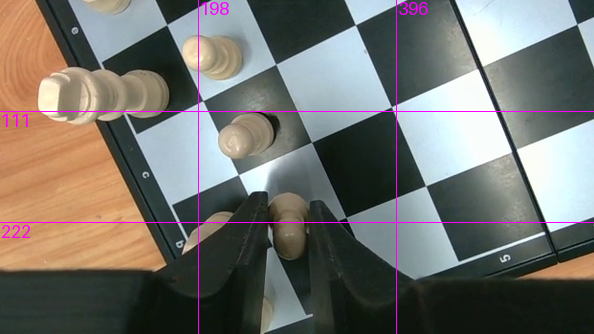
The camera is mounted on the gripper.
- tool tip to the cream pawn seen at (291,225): 18 millimetres
